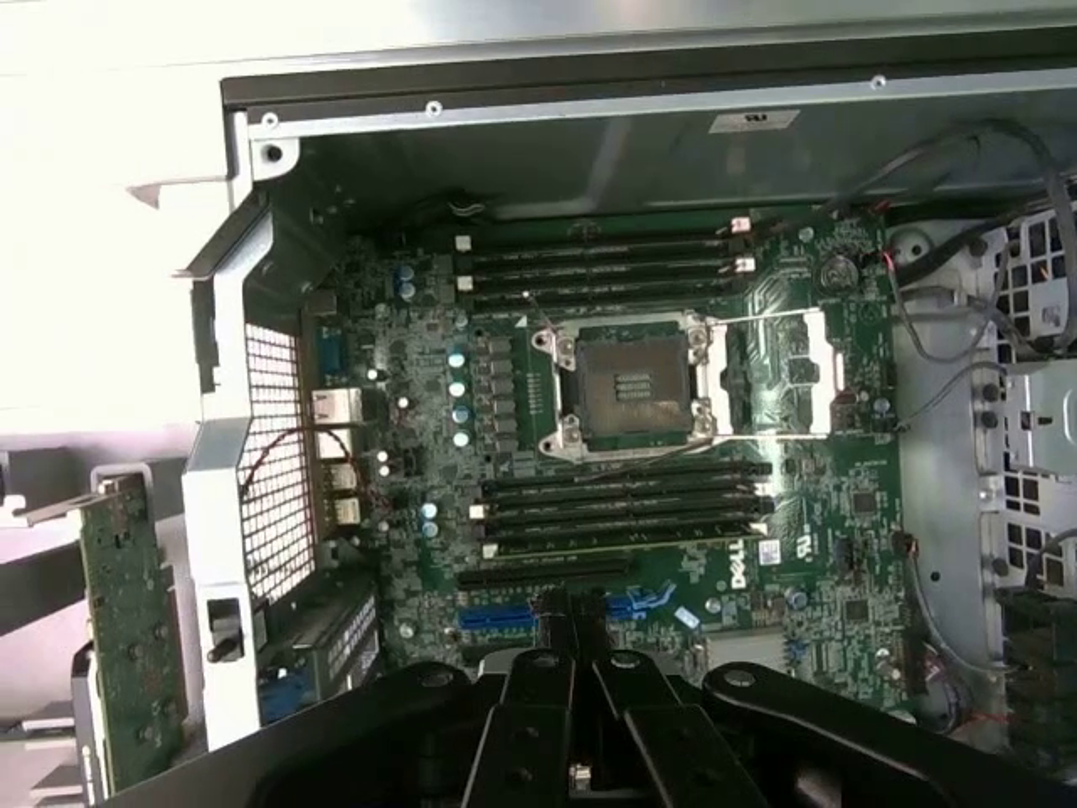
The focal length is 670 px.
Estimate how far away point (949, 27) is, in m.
0.200
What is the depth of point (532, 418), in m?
0.351
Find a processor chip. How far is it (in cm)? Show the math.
Location: (633, 382)
Edge pixels: (580, 389), (691, 384)
Size in pixels = sqrt((691 - 580)**2 + (389 - 384)**2) = 111 px
Actual size ~ 5.9 cm
Distance = focal length * actual size / size in pixels = 670 * 5.9 / 111 = 35.6 cm
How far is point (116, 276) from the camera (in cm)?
36.4
